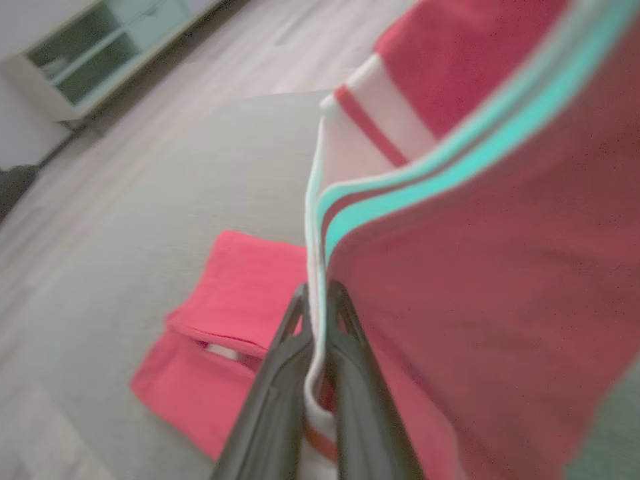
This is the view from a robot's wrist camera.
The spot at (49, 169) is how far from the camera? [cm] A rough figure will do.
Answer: Looks like 194cm.
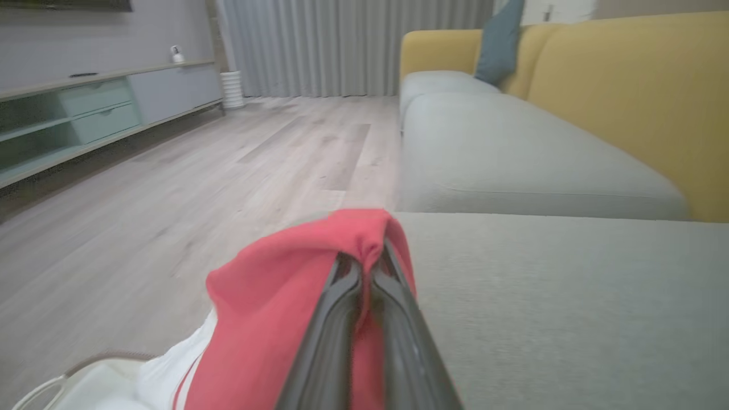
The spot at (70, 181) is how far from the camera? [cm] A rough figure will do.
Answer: Looks like 149cm.
